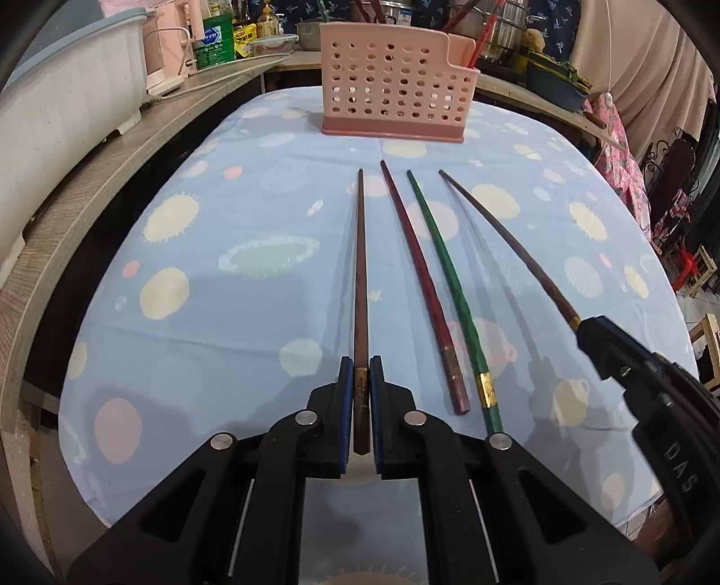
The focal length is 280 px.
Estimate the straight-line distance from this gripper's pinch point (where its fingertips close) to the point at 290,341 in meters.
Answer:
0.049

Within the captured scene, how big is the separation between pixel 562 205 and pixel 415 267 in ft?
0.736

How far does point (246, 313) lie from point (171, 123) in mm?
261

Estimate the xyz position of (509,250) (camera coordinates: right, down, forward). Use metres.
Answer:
(0.122, -0.034, 0.203)

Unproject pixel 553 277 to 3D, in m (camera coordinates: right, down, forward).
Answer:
(0.160, -0.012, 0.190)

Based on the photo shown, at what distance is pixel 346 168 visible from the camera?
25.3 cm

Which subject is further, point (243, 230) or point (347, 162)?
point (347, 162)

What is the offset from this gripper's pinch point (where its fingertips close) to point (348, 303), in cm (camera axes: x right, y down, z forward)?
(-0.8, -2.7, 4.0)

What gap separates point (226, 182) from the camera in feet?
0.790

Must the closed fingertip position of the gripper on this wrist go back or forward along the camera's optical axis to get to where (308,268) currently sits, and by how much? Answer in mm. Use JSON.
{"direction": "forward", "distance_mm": 55}

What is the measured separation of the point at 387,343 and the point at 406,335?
0.013 metres

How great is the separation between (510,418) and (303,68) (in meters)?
0.737

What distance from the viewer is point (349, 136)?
0.970 feet

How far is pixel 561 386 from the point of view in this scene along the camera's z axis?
0.140 meters

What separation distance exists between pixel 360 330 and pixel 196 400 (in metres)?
0.106

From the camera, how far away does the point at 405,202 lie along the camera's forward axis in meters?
0.227

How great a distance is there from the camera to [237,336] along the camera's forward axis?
15.5 cm

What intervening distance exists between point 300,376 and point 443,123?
0.323m

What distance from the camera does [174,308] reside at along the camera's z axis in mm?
163

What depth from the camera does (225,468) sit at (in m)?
0.051

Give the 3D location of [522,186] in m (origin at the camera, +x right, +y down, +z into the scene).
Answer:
(0.184, -0.121, 0.261)

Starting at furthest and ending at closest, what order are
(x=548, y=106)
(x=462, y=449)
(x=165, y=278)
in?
1. (x=548, y=106)
2. (x=165, y=278)
3. (x=462, y=449)

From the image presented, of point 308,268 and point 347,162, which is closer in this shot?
point 308,268

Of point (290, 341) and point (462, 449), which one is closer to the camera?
point (462, 449)

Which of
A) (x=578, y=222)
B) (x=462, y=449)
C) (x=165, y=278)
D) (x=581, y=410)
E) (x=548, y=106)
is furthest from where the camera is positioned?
(x=548, y=106)

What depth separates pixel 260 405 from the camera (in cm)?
13.4

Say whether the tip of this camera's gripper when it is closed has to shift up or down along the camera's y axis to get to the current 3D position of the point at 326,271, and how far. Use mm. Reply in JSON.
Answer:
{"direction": "up", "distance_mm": 48}
